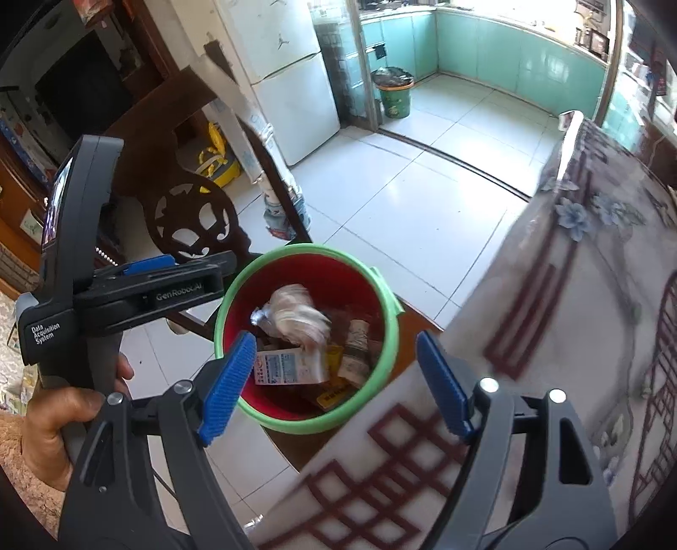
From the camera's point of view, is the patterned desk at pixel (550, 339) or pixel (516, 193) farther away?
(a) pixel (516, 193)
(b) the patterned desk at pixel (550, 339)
(a) pixel (516, 193)
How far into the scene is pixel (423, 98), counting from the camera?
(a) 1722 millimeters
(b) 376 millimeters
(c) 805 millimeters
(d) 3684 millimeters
(a) 1722 millimeters
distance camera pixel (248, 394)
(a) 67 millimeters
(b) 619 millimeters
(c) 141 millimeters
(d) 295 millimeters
(d) 295 millimeters
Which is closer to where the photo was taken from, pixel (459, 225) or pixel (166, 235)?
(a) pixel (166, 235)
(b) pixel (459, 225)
(a) pixel (166, 235)
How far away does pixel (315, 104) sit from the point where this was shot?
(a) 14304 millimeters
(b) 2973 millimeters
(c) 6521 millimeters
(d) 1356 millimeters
(d) 1356 millimeters
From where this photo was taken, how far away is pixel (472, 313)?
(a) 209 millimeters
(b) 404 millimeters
(a) 209 millimeters
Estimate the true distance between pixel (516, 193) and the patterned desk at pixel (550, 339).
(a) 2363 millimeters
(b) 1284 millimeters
(b) 1284 millimeters
